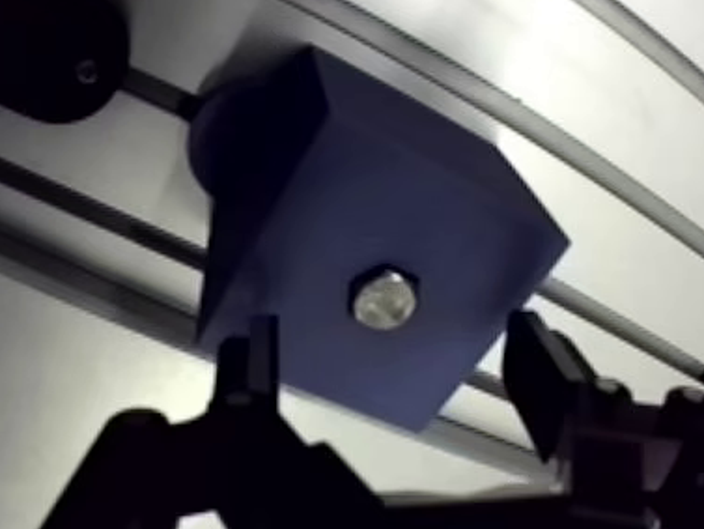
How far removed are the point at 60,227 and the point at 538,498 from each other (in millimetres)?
198

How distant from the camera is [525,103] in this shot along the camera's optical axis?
0.240 metres

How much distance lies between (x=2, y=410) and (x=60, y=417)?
2.6cm

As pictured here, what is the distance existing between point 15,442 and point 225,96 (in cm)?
17.6

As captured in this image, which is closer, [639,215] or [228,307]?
[228,307]

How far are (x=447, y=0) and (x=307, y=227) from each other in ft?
0.318

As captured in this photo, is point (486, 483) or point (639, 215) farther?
point (486, 483)

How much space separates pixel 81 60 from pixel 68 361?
117 mm

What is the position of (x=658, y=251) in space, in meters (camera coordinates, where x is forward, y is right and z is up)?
(0.278, 0.127, 0.005)

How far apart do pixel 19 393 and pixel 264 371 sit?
0.555 feet

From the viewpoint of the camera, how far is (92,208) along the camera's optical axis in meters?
0.248

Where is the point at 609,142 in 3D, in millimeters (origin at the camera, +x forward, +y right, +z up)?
(251, 96, 44)

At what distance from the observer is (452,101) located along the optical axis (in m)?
0.237

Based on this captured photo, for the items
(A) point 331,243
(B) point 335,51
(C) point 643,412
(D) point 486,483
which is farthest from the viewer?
(D) point 486,483

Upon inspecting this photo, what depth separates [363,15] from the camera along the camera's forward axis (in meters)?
0.225

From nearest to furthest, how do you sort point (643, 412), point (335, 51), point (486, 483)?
point (643, 412) < point (335, 51) < point (486, 483)

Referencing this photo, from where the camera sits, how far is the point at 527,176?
0.834 feet

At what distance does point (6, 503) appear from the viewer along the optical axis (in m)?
0.295

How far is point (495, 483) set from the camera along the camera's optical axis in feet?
1.048

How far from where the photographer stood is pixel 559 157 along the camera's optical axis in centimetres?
25.6

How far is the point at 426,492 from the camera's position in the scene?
0.318 meters

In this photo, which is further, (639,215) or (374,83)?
(639,215)

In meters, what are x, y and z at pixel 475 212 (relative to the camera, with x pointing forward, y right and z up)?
(0.179, 0.031, 0.013)
